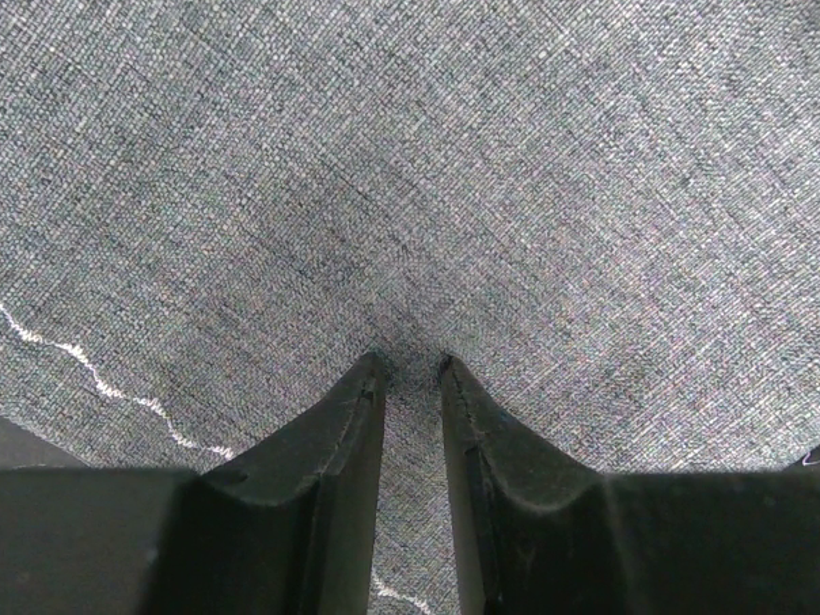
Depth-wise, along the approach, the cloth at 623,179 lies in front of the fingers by 2 centimetres.
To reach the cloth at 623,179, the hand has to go right.
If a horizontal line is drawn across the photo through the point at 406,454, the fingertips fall above it.
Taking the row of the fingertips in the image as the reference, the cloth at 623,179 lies above it.
